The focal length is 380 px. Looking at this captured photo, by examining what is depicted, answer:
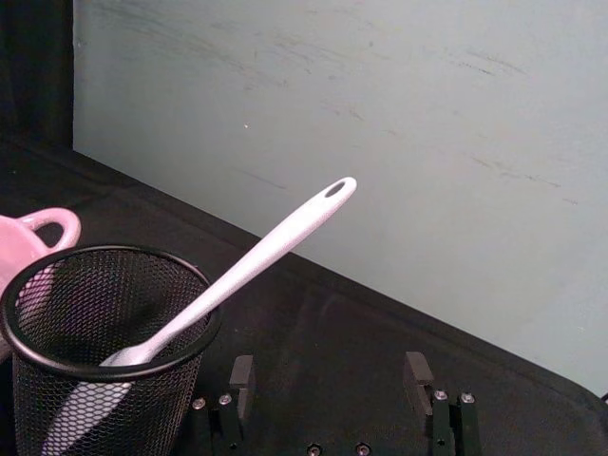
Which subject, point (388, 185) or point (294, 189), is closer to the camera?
point (388, 185)

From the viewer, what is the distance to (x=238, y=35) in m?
0.676

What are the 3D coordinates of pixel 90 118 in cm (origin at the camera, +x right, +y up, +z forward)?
(-48.1, 25.0, 83.9)

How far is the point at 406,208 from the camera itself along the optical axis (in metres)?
0.697

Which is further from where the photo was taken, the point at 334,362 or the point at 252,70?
the point at 252,70

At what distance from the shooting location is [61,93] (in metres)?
0.787

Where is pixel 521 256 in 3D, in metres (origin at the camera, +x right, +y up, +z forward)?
(0.390, -0.049, 0.665)

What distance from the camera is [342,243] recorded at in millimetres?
763

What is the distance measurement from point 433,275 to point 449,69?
0.372 meters

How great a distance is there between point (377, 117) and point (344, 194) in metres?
0.526

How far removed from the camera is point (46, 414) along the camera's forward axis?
14.8 cm

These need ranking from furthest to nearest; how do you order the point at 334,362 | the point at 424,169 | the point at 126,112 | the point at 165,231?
the point at 126,112 → the point at 424,169 → the point at 165,231 → the point at 334,362

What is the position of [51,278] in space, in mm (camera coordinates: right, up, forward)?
(-122, -24, 180)

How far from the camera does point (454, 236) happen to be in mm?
689

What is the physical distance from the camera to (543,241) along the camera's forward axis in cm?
64.5

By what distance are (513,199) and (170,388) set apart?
64.5 cm

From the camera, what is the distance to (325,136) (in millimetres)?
695

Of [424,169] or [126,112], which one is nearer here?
[424,169]

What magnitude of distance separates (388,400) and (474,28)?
552 mm

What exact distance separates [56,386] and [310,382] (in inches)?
7.80

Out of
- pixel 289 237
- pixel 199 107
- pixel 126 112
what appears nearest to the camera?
pixel 289 237

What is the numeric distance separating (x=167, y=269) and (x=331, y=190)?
0.103 m

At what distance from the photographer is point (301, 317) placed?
0.355m
